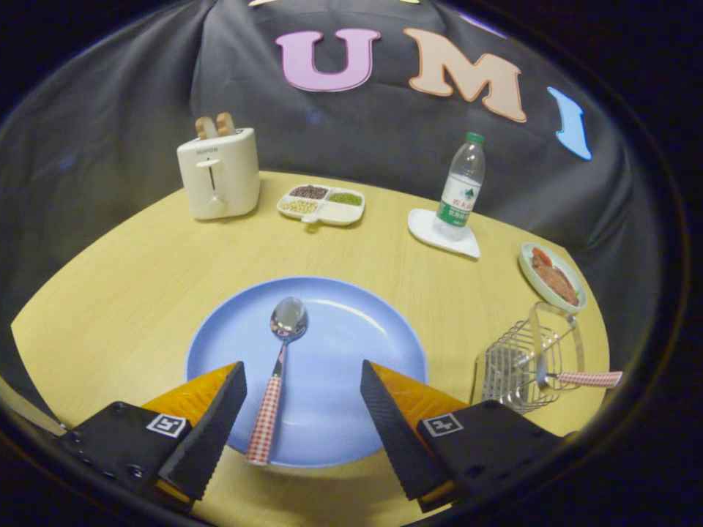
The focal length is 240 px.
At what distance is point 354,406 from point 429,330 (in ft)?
0.435

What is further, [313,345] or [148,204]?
[148,204]

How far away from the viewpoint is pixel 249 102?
0.532 m

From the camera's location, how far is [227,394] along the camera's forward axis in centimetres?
9.3

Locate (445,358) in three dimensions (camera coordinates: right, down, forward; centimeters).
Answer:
(10.7, 11.5, 22.9)

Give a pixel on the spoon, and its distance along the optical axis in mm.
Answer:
(280, 366), 175 mm

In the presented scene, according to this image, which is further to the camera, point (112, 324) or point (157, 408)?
point (112, 324)

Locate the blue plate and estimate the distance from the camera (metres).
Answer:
(372, 344), 0.223 metres

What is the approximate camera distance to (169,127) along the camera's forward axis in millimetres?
510

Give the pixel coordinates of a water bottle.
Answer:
(460, 189)

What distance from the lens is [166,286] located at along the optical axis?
251 millimetres

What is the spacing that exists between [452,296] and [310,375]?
22.3cm

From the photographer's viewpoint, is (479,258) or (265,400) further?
(479,258)

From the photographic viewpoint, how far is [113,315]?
0.189 metres

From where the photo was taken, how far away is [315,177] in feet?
2.071

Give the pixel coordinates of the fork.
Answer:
(573,378)

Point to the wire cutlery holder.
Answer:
(518, 366)

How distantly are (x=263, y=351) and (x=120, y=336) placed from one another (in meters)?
0.193

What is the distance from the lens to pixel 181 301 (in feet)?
0.778

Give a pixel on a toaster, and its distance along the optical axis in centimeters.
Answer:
(218, 174), 33.0 centimeters

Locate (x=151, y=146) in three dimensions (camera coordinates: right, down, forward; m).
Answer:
(-0.636, -0.477, 0.494)

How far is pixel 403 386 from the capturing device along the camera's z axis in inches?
4.37

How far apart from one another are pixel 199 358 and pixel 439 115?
0.734m
